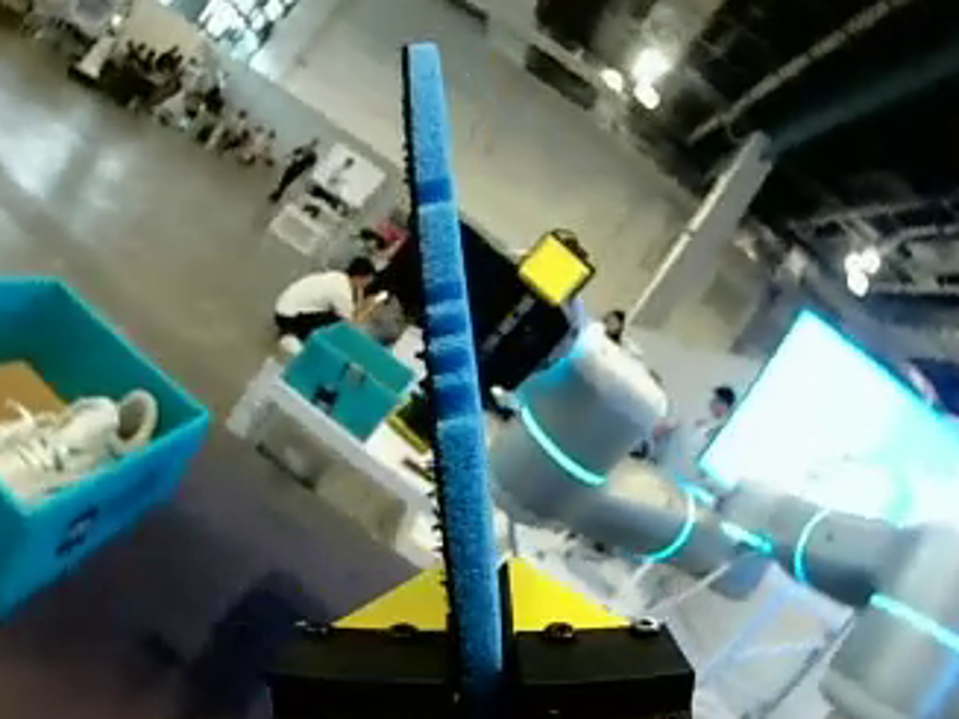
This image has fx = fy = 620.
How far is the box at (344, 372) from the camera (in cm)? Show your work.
Physical size ≈ 28.3 cm
Edges: (305, 342), (391, 408)
Size in the image = √((391 - 305)² + (408 - 342)²) = 108 px
Depth = focal length × physical size / size in the image = 620 × 28.3 / 108 = 162.5 cm
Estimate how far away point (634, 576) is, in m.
3.560
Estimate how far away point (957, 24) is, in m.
3.888
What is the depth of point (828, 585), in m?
0.494
